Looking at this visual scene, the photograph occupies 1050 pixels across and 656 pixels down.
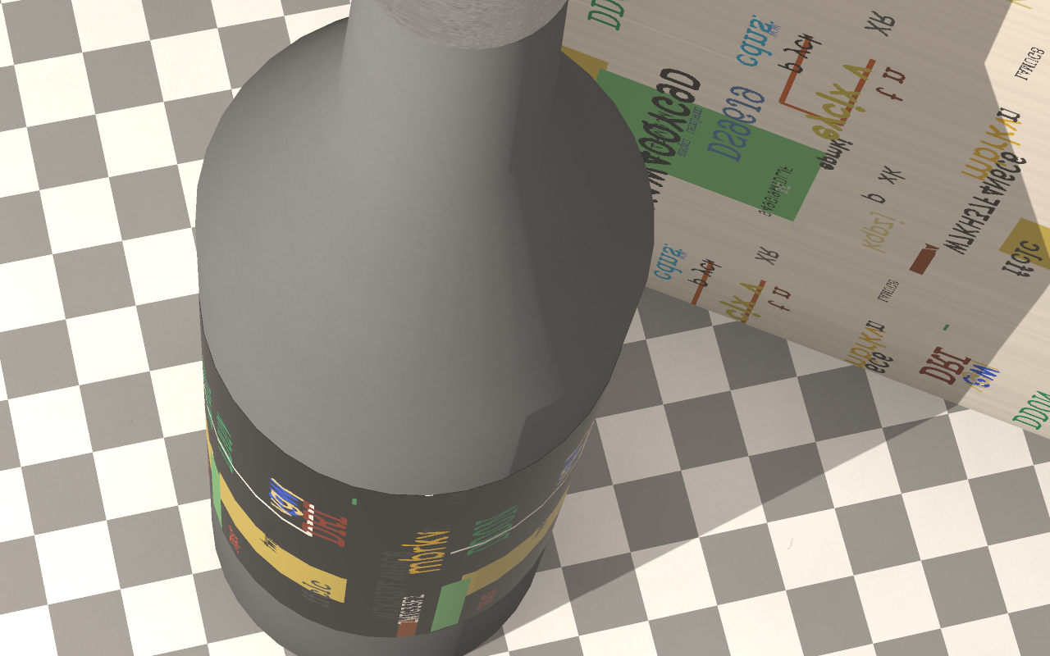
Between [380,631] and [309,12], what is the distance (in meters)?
0.17

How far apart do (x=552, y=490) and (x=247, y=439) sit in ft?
0.20

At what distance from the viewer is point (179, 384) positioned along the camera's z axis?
64.8 centimetres

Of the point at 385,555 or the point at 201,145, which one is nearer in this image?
the point at 385,555

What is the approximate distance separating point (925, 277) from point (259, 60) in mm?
174

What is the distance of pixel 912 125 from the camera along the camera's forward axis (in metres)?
0.54

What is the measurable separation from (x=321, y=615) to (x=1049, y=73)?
0.19m

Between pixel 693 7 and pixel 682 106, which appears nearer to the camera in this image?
pixel 693 7

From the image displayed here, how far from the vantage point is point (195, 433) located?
645 millimetres

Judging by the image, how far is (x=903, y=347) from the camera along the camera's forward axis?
64.3 centimetres

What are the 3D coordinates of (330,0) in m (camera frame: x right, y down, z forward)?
(-0.047, -0.079, 0.683)

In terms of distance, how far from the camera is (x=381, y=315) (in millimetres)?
435

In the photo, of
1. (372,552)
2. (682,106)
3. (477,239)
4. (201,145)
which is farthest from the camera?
(201,145)

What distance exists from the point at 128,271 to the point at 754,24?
0.626ft

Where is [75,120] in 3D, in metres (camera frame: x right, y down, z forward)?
(-0.106, -0.049, 0.667)

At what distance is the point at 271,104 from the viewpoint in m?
0.44

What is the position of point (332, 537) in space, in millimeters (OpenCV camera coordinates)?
(-36, 39, 524)

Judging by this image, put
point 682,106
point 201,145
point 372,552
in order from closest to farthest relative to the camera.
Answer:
point 372,552 → point 682,106 → point 201,145

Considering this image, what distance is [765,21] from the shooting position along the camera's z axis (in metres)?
0.53

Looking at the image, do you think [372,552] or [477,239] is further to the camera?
[372,552]

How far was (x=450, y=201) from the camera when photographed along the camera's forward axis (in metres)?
0.42

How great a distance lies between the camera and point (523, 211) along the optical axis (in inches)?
16.69

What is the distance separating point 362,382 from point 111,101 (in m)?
0.24
